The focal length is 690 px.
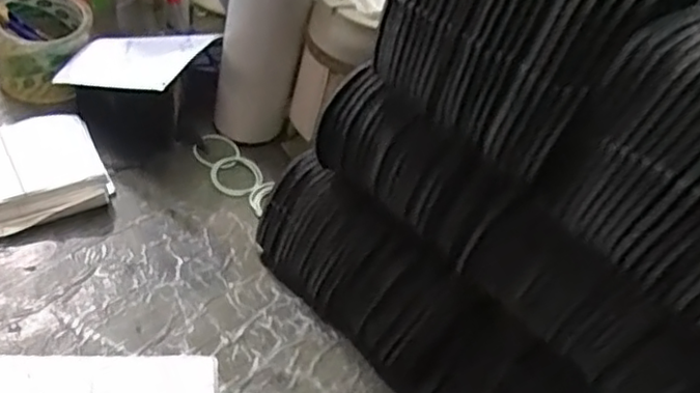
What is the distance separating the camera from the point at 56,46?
57.5cm

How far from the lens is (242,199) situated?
58.2cm

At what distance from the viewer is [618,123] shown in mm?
325

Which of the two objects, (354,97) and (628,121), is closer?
(628,121)

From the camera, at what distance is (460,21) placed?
0.358 metres

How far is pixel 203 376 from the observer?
0.460 meters

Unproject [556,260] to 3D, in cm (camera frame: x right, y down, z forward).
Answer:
(9.8, 3.3, 37.3)

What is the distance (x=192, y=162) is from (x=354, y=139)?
212 millimetres

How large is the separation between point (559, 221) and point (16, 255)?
14.55 inches

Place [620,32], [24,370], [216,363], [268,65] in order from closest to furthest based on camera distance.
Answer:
[620,32] → [24,370] → [216,363] → [268,65]

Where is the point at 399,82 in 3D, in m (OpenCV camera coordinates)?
(0.024, -0.061, 0.401)

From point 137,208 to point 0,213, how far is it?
0.109 m

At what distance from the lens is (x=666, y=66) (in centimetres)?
30.5

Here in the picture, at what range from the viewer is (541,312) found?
392mm

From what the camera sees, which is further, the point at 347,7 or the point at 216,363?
the point at 347,7

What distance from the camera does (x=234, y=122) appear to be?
625 mm

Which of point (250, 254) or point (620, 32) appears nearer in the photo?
point (620, 32)

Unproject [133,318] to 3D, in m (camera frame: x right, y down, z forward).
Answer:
(-0.156, 0.088, 0.478)

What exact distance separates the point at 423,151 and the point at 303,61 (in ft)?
0.714

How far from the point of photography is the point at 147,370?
452 mm

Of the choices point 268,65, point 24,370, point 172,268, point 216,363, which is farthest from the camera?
point 268,65

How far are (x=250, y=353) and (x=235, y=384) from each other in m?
0.028
